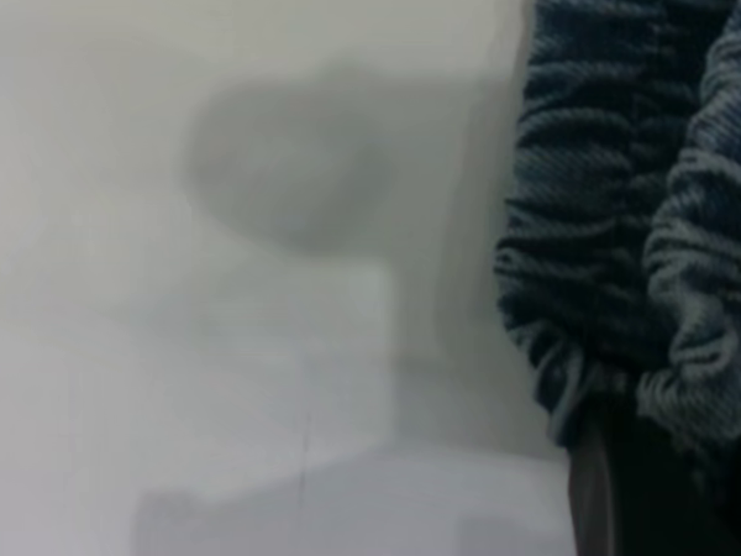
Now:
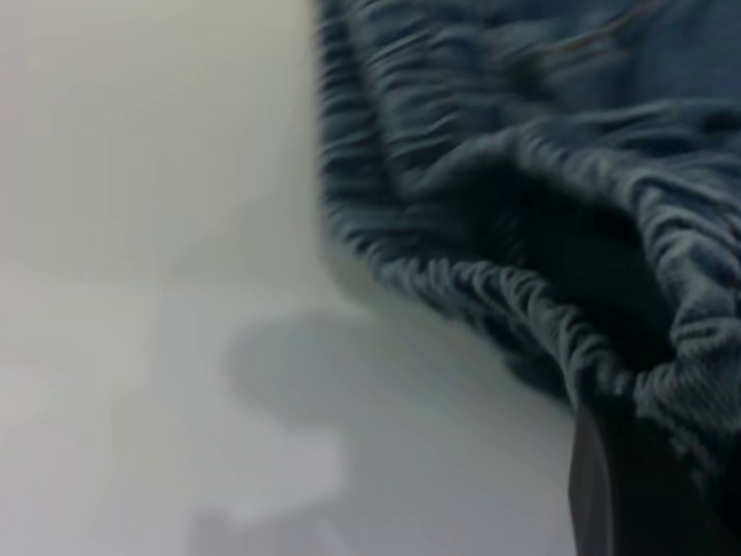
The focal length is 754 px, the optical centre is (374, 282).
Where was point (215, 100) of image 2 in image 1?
out of view
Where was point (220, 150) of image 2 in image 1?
out of view
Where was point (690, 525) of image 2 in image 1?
on the gripper
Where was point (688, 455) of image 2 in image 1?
on the gripper
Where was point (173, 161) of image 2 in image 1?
out of view
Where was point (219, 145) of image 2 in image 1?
out of view
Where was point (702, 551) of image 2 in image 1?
on the gripper
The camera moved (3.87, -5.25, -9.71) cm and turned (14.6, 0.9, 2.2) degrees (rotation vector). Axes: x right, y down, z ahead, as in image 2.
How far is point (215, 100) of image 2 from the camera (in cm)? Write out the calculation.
Match in image 1: out of view, so can't triangulate
Estimated depth ≈ 24.6 cm
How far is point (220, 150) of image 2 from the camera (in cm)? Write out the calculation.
Match in image 1: out of view, so can't triangulate
Estimated depth ≈ 24.3 cm
